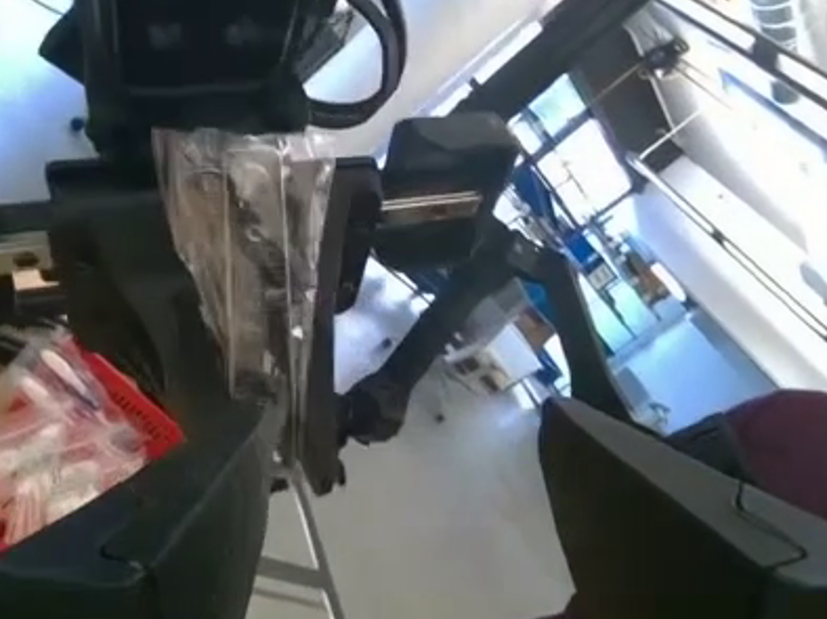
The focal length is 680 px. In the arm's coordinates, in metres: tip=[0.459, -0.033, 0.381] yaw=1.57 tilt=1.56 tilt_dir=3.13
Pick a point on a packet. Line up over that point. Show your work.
Packet: pixel (240, 238)
Where the gripper would land: below the picture
Error right in the picture ~ -0.038 m
Error up in the picture ~ 0.040 m
Picture right, in the arm's axes = (cos(yaw), sin(yaw)) = (cos(1.57), sin(1.57)) = (0.001, 1.000)
Picture up, in the arm's axes = (-sin(yaw), cos(yaw)) = (-1.000, 0.001)
Move = error right * picture right + error up * picture up = -0.038 * (0.001, 1.000) + 0.040 * (-1.000, 0.001) = (-0.040, -0.038) m
New position = tip + move = (0.459, -0.033) + (-0.040, -0.038) = (0.419, -0.071) m
Length of the move = sqrt((-0.040)**2 + (-0.038)**2) = 0.055 m
Already lined up (within 0.02 m)? 0.055 >= 0.02, so no
